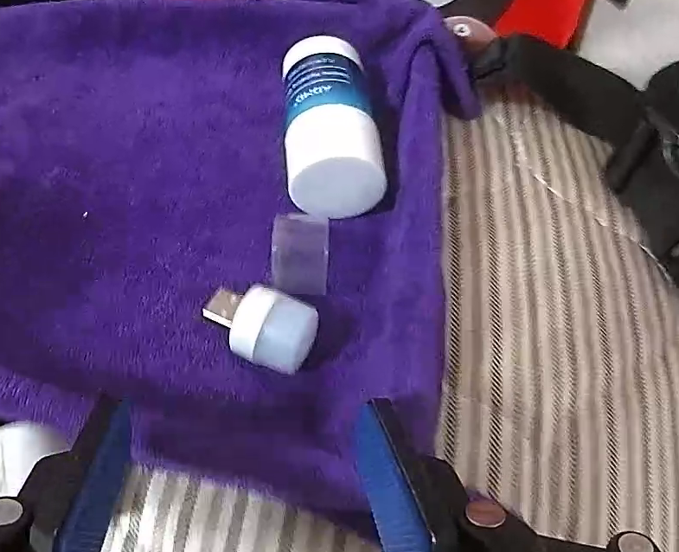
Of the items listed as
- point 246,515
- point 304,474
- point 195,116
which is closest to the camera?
point 304,474

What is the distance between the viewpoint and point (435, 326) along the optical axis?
0.151 meters

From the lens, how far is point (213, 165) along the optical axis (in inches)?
8.54

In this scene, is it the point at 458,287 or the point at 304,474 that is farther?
the point at 458,287

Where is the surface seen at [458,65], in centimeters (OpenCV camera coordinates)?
(5.6, -9.3, 22.4)

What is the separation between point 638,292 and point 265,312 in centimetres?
15.9

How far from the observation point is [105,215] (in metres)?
0.201

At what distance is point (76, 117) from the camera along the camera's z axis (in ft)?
0.756

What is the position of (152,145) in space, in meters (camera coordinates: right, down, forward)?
(-0.082, -0.058, 0.222)

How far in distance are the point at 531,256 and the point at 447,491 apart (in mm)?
144

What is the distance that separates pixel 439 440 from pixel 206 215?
12.1 centimetres

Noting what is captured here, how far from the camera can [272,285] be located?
0.619 feet

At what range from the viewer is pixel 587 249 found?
0.702 feet

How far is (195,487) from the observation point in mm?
154

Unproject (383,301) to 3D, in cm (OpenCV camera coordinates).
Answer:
(1.5, 0.8, 17.5)

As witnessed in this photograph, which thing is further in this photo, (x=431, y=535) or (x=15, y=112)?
(x=15, y=112)

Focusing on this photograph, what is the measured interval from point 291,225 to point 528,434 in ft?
0.352

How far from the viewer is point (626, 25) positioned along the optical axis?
8.70 inches

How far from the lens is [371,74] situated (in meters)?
0.232

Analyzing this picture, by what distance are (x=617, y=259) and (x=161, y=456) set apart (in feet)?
0.642

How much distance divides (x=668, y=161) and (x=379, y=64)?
0.138 m

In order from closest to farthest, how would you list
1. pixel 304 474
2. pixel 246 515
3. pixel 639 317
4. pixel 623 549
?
pixel 623 549, pixel 304 474, pixel 246 515, pixel 639 317

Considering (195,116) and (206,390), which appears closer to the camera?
(206,390)
